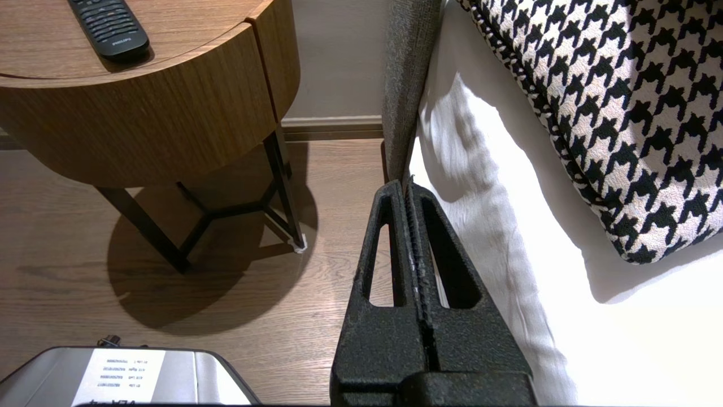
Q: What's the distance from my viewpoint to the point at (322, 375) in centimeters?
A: 74.3 cm
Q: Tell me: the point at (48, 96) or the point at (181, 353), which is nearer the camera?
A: the point at (48, 96)
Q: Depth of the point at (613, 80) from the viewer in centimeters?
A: 23.6 cm
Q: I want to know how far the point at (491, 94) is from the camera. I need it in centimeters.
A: 35.8 cm
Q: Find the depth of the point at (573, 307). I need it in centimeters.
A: 25.5 cm
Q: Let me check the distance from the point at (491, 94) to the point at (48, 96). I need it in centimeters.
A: 41.7 cm
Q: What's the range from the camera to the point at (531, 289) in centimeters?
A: 28.5 cm
